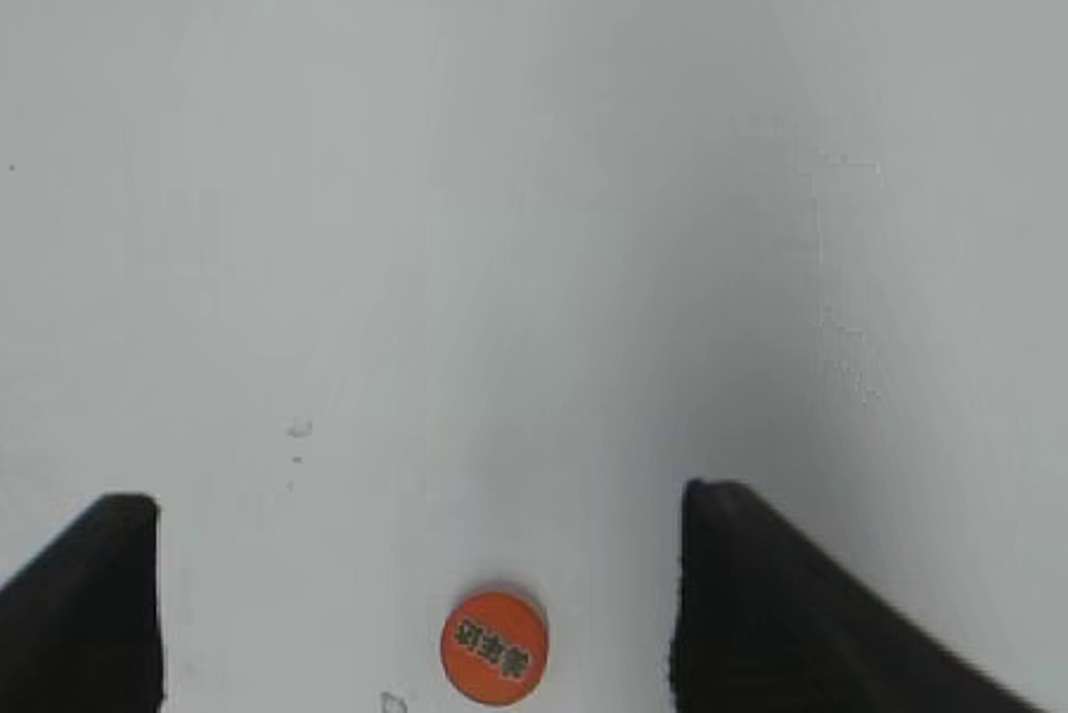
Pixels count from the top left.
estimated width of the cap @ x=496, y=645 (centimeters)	3
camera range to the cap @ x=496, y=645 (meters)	0.30
